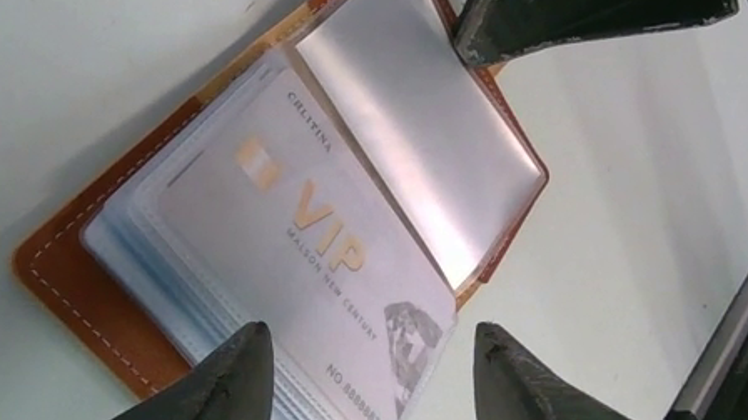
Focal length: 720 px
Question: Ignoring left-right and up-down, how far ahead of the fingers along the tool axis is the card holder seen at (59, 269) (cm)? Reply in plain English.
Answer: That'd be 1.1 cm.

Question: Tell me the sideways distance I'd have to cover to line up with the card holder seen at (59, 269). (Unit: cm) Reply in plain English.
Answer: I'd say 6.5 cm to the left.

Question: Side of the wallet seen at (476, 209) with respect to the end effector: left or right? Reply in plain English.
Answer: For the wallet seen at (476, 209), it's right.

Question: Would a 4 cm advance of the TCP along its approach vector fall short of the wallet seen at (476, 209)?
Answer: Yes

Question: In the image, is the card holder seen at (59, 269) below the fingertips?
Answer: No.

